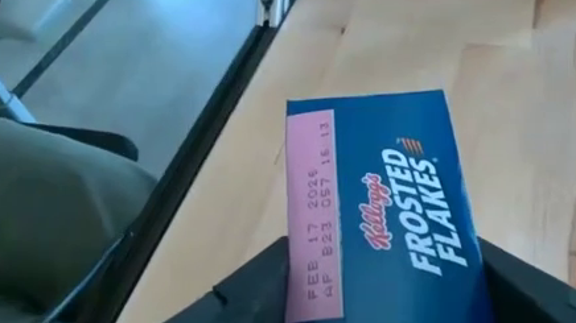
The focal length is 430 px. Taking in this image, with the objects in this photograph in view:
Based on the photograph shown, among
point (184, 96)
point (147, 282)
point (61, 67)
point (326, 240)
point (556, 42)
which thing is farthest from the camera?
point (61, 67)

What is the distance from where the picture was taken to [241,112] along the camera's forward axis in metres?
0.296

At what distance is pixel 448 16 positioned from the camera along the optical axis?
1.016 feet

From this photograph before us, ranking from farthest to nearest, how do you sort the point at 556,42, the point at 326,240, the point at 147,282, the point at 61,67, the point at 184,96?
the point at 61,67
the point at 184,96
the point at 556,42
the point at 147,282
the point at 326,240

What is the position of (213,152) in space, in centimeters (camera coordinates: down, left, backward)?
(-0.6, 4.6, -28.1)

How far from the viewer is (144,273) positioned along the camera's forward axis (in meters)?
0.240

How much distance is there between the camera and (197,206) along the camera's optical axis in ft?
0.847

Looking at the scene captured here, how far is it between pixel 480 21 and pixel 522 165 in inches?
5.04

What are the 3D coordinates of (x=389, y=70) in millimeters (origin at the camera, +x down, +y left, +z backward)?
(-62, -70, -290)

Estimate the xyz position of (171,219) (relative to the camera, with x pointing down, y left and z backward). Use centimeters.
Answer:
(3.4, 6.7, -25.8)

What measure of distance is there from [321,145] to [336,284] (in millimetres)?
35

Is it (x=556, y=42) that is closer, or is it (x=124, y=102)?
(x=556, y=42)

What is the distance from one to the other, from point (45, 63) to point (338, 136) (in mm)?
1667

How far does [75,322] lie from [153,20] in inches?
58.07

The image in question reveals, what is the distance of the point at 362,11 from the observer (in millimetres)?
334

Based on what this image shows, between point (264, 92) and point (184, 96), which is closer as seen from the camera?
point (264, 92)

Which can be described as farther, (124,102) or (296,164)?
(124,102)

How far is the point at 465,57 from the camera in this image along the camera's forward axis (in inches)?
11.09

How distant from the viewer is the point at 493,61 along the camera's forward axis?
27.4cm

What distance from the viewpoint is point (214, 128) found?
0.292 metres

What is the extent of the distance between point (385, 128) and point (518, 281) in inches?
1.86

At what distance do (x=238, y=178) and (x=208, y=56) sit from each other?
3.788ft

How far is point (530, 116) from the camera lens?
242 millimetres
